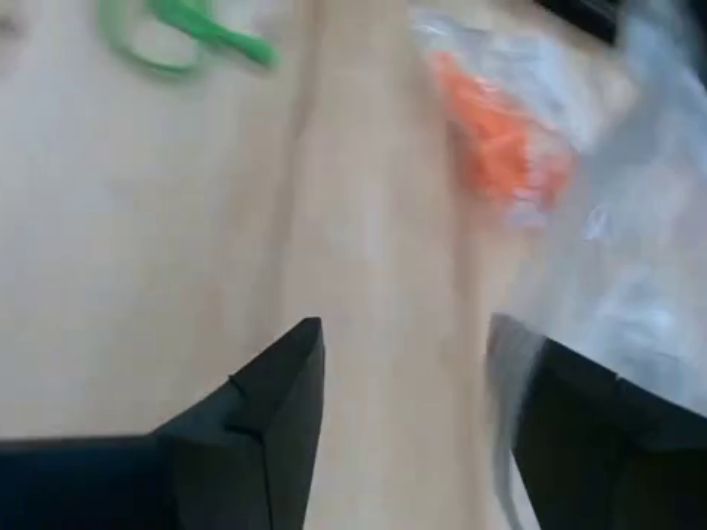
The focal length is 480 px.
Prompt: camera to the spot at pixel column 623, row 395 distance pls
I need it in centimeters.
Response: Roughly 7.1 cm

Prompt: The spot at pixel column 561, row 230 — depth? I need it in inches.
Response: Roughly 12.6 in

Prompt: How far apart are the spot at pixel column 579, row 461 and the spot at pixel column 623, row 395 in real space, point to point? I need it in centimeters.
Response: Roughly 1.2 cm

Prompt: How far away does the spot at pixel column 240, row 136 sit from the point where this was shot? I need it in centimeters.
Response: Roughly 22.8 cm

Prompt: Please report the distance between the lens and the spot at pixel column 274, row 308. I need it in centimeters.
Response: Roughly 20.9 cm

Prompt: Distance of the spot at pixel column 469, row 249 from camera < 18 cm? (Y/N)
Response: N

